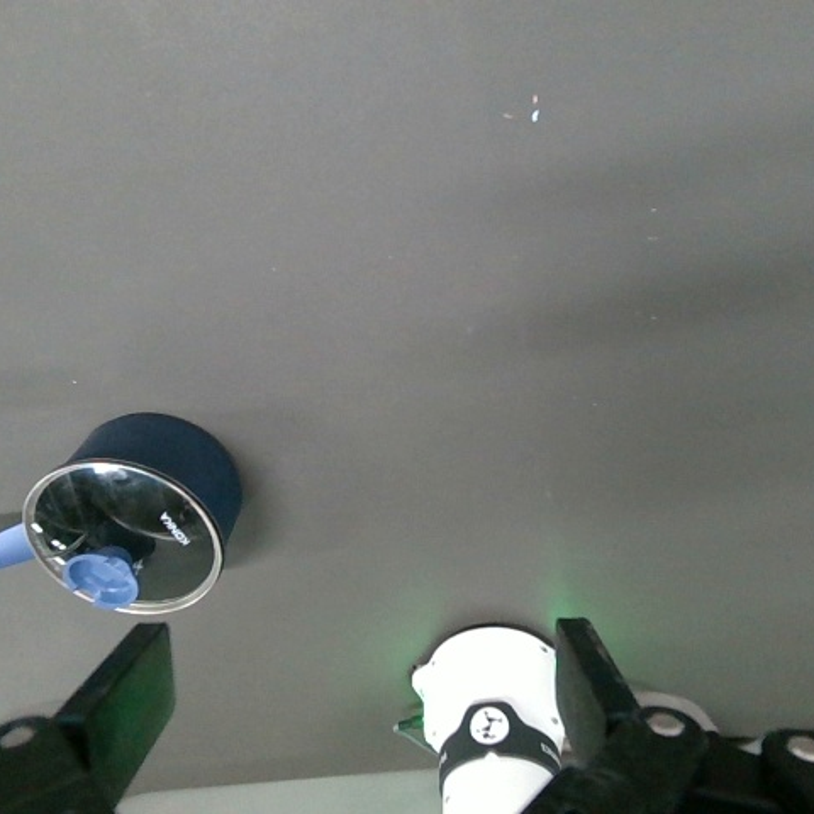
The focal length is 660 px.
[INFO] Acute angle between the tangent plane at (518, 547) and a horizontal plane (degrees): 0
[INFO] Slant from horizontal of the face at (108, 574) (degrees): 9
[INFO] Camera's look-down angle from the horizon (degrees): 59
